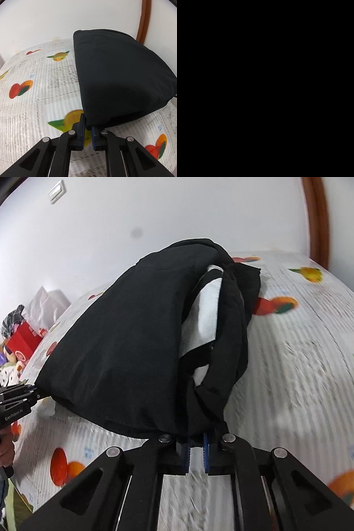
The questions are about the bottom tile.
Depth to the point at (256, 413), please.
[a] 0.12 m
[b] 0.07 m
[a] 0.12 m
The point at (295, 411) or the point at (157, 496), farther from camera?
[a] the point at (157, 496)
[b] the point at (295, 411)
[b] the point at (295, 411)
What's the distance to the point at (265, 447) from the camera position?
[a] 0.07 m
[b] 0.10 m
[b] 0.10 m
